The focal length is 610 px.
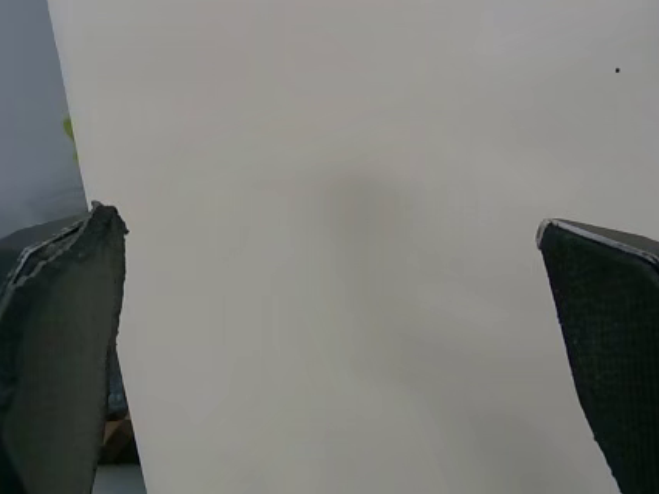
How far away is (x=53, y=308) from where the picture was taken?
65 millimetres

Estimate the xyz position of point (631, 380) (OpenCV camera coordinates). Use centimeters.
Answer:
(3.8, 1.7, 7.7)

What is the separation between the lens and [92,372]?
7.7 centimetres

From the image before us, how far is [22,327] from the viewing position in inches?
2.32

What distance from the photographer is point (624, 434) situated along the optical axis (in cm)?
7.9

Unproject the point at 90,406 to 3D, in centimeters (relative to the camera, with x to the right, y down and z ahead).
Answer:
(-3.1, 2.0, 7.6)

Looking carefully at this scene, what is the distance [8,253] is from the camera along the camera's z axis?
69 mm

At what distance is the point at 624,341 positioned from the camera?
0.259ft

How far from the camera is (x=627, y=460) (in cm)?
7.8

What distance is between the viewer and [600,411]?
0.09 m

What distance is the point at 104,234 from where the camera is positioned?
8.8cm

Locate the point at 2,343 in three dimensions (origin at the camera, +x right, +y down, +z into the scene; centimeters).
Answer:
(-3.2, 0.9, 5.7)
